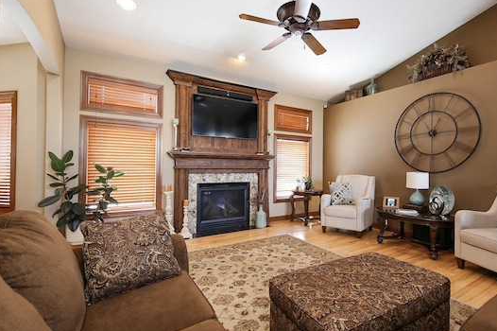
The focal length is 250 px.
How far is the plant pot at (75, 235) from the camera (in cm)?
317.6
